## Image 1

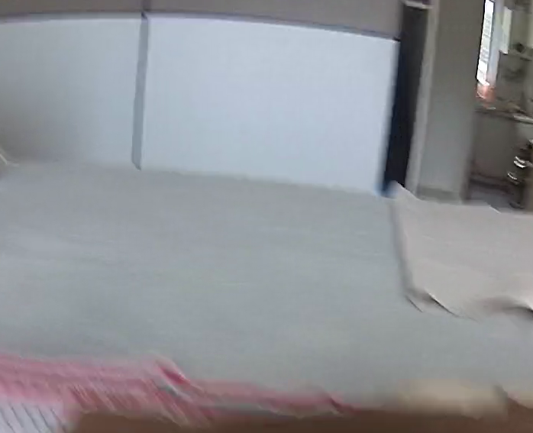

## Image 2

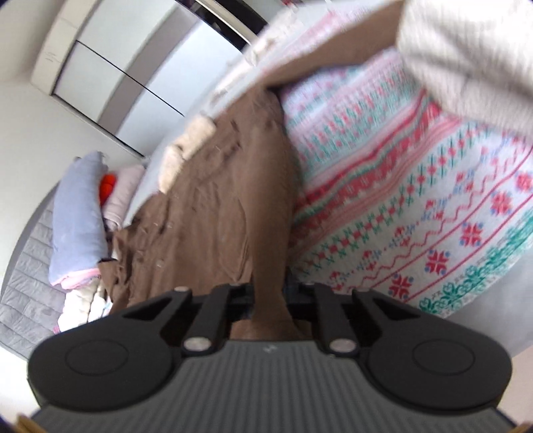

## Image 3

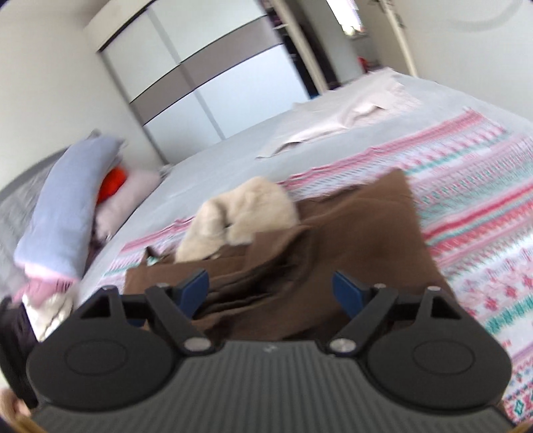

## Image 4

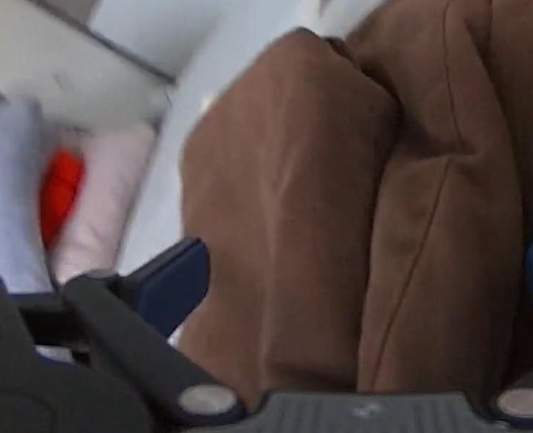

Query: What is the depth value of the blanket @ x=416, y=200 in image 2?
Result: About 0.15 m
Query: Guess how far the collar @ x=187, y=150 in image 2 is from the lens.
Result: About 0.62 m
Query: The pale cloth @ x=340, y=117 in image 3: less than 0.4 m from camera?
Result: No
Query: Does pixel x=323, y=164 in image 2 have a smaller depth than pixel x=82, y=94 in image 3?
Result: Yes
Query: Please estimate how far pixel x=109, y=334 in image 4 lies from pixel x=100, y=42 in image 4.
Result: About 2.58 m
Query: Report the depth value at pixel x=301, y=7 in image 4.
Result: About 0.73 m
